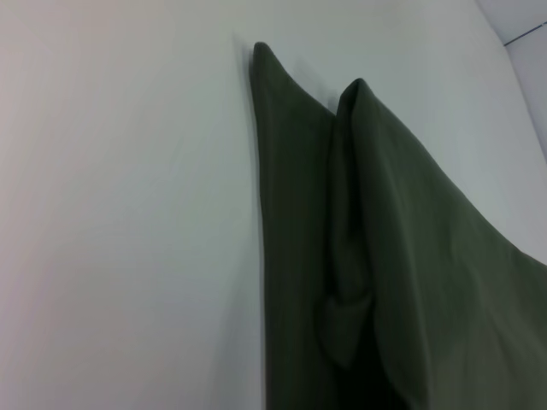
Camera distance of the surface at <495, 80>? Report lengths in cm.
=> 88.7 cm
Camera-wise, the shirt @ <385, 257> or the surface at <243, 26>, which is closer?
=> the shirt @ <385, 257>
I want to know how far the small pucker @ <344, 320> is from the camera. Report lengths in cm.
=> 21.8 cm
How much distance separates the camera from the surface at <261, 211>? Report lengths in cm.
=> 23.5 cm
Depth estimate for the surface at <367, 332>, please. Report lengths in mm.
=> 219 mm
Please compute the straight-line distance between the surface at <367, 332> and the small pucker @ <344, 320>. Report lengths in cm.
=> 1.1 cm
